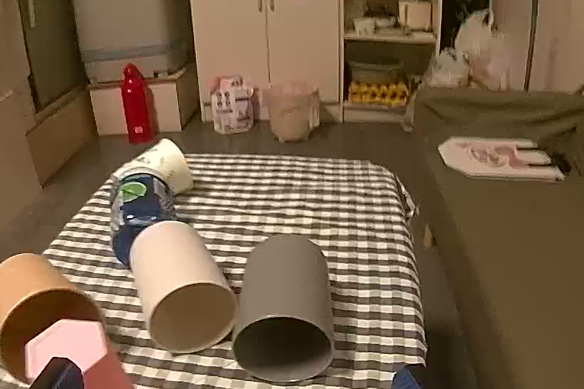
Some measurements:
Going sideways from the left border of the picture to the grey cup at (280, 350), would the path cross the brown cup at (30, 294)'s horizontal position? yes
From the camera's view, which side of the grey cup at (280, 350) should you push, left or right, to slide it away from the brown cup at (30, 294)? left
